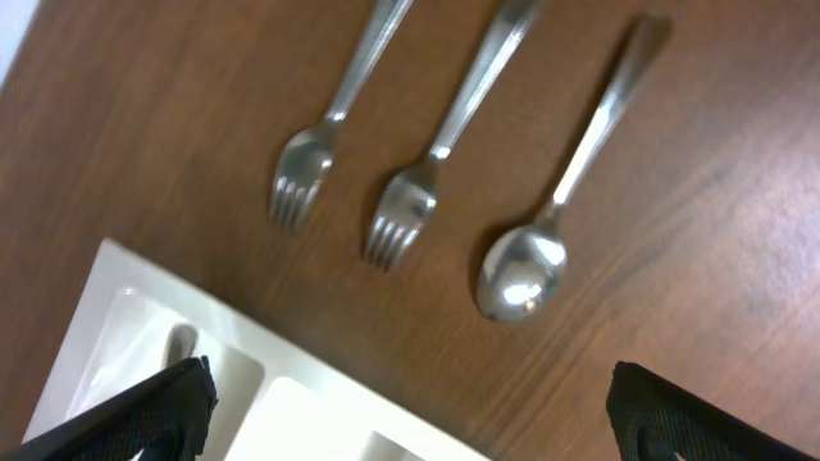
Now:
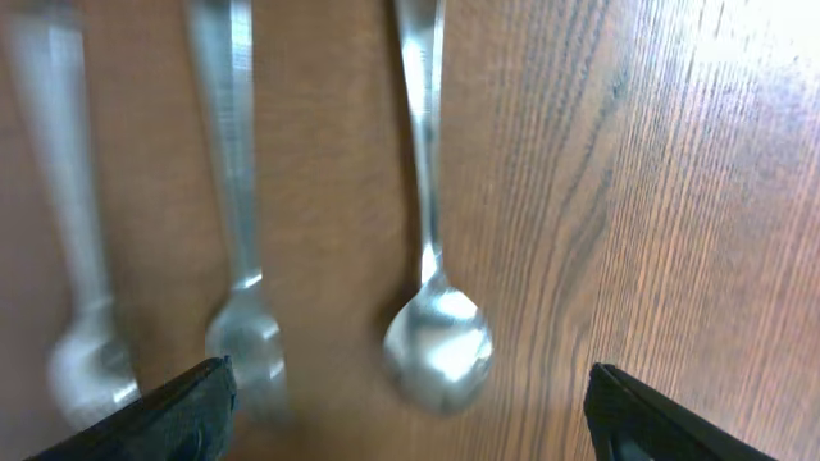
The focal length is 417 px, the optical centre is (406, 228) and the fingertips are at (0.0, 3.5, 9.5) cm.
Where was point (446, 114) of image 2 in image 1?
[611, 133]
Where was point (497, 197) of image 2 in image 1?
[611, 198]
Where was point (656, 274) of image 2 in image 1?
[679, 302]
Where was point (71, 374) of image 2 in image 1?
[288, 151]
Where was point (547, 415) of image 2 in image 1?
[559, 356]
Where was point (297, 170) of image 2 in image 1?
[504, 115]
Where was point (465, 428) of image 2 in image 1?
[500, 336]
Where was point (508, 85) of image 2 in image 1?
[656, 137]
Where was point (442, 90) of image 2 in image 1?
[618, 118]
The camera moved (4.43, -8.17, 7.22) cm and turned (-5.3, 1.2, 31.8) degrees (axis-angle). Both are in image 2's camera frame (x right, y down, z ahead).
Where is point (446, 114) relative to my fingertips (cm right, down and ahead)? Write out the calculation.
In image 1: (611, 133)
Lens distortion: small
With the camera's turn undone = (611, 133) rotated by (5.3, -1.2, -31.8) degrees = (515, -1)
Shift in y = -1 − 114 = -115 px
Pixels from centre = -1 − 228 = -229 px
Depth = (focal length × move down − pixels from centre × move ahead) ÷ shift = (417 × (-8.17) − (-229) × 7.22) ÷ (-115) = (-3406.89 − (-1653.38)) ÷ (-115) = -1753.51 ÷ (-115) = 15.2 cm
Right of the camera = (x − centre x) × depth ÷ focal length = (446 − 406) × 15.2 ÷ 417 = 1.5 cm
Down from the camera = (y − centre y) × depth ÷ focal length = (114 − 228) × 15.2 ÷ 417 = -4.2 cm
From the fingertips = (right, down, depth) − fingertips = (1.5, -4.2, 15.2) − (0.0, 3.5, 9.5) = (1.5, -7.7, 5.7) cm
Between the fingers? no
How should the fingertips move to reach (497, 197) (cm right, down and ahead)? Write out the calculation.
In image 1: (611, 198)
Lens distortion: small
With the camera's turn undone = (611, 198) rotated by (5.3, -1.2, -31.8) degrees = (548, 58)
Shift in y = 58 − 197 = -139 px
Pixels from centre = 58 − 228 = -170 px
Depth = (focal length × move down − pixels from centre × move ahead) ÷ shift = (417 × (-8.17) − (-170) × 7.22) ÷ (-139) = (-3406.89 − (-1227.4)) ÷ (-139) = -2179.49 ÷ (-139) = 15.7 cm
Right of the camera = (x − centre x) × depth ÷ focal length = (497 − 406) × 15.7 ÷ 417 = 3.4 cm
Down from the camera = (y − centre y) × depth ÷ focal length = (197 − 228) × 15.7 ÷ 417 = -1.2 cm
From the fingertips = (right, down, depth) − fingertips = (3.4, -1.2, 15.7) − (0.0, 3.5, 9.5) = (3.4, -4.7, 6.2) cm
Between the fingers? no
